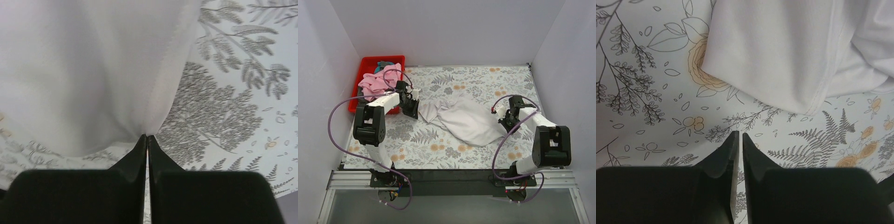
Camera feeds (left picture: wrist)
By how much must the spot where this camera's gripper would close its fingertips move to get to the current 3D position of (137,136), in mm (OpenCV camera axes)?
(-9, 0, 15)

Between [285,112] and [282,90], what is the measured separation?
0.083 feet

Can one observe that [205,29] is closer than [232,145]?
Yes

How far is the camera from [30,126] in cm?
15.3

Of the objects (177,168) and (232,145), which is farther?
(232,145)

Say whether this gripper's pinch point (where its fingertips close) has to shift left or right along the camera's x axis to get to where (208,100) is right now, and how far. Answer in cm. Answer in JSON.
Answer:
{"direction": "right", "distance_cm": 4.7}

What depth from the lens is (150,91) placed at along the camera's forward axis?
135 millimetres

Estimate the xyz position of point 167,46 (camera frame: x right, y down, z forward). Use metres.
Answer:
(0.012, -0.042, 0.115)

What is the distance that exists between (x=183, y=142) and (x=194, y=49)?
0.287ft

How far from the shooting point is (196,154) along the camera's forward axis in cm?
18.4

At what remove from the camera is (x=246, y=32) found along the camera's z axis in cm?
11.1

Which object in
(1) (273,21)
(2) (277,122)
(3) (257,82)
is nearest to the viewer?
(1) (273,21)

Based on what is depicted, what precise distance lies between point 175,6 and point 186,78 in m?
0.05

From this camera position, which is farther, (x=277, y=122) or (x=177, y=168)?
(x=277, y=122)

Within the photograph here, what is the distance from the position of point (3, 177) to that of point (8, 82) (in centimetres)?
13.1

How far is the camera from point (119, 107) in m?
0.14

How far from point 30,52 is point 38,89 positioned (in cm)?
2.7

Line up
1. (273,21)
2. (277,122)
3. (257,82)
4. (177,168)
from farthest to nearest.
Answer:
(277,122), (257,82), (273,21), (177,168)

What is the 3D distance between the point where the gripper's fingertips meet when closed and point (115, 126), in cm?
2.9

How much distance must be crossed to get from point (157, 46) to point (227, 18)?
1.69 inches

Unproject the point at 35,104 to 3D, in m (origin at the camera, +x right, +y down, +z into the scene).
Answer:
(-0.087, -0.007, 0.139)

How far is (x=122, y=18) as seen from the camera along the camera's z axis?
0.10 metres

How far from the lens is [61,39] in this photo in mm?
110

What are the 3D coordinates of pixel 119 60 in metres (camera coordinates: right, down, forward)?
(-0.019, -0.035, 0.119)

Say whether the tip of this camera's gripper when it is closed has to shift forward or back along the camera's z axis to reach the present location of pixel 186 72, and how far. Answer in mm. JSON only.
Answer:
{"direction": "back", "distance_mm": 23}

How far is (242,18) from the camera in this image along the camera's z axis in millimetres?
106

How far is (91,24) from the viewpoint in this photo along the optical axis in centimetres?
10.6
